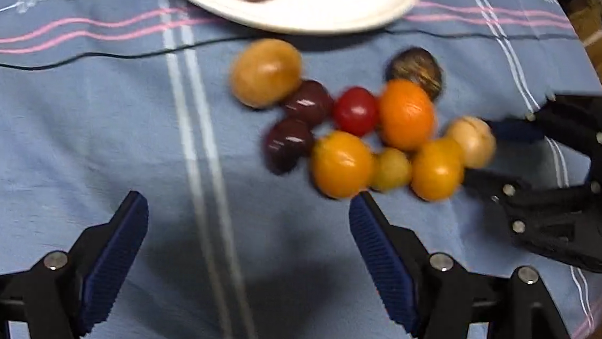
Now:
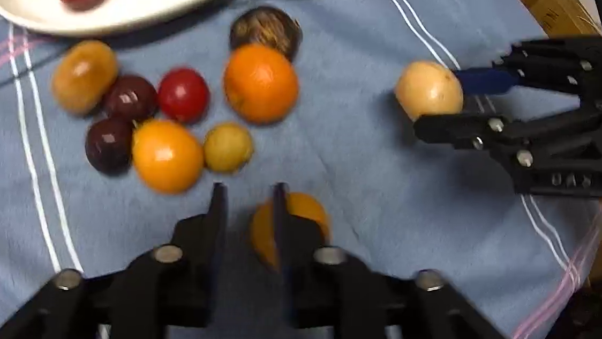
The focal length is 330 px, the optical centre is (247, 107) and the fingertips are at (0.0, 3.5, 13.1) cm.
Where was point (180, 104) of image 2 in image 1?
[357, 121]
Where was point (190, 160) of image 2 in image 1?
[364, 172]
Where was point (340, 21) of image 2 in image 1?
[470, 68]
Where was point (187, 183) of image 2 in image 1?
[353, 191]
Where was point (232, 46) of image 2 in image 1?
[390, 75]
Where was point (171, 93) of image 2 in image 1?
[349, 109]
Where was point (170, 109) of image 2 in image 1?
[344, 122]
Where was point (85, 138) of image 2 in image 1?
[264, 132]
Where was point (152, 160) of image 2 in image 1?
[336, 166]
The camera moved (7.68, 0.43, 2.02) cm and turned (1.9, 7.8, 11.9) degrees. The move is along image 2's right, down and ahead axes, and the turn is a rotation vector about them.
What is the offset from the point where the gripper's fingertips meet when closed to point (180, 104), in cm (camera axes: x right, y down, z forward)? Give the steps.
Same point in image 1: (357, 121)
Lens distortion: small
With the camera's turn undone = (357, 121) rotated by (-1.9, -7.8, -11.9) degrees = (311, 114)
Parallax in x = 311 - 180 = 131 px
Pixels from centre = 311 - 247 = 64 px
Depth = (focal length * move right - pixels from centre * move ahead) / parallax = (330 * 7.68 - 64 * 2.02) / 131 = (2534.4 - 129.28) / 131 = 2405.12 / 131 = 18.4 cm
Right of the camera = (x - centre x) * depth / focal length = (180 - 247) * 18.4 / 330 = -3.7 cm
Down from the camera = (y - centre y) * depth / focal length = (104 - 107) * 18.4 / 330 = -0.2 cm
From the fingertips = (right, down, depth) - fingertips = (-3.7, -0.2, 18.4) - (0.0, 3.5, 13.1) = (-3.7, -3.7, 5.3) cm
Between the fingers? no
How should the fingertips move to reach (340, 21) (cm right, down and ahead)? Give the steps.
Same point in image 1: (470, 68)
Lens distortion: too large to triangulate
Depth by eye ~ 24.0 cm
Right of the camera ~ 7.2 cm
Down from the camera ~ -6.6 cm
From the fingertips = (right, down, depth) - fingertips = (7.2, -6.6, 24.0) - (0.0, 3.5, 13.1) = (7.2, -10.1, 10.9) cm
Between the fingers? no
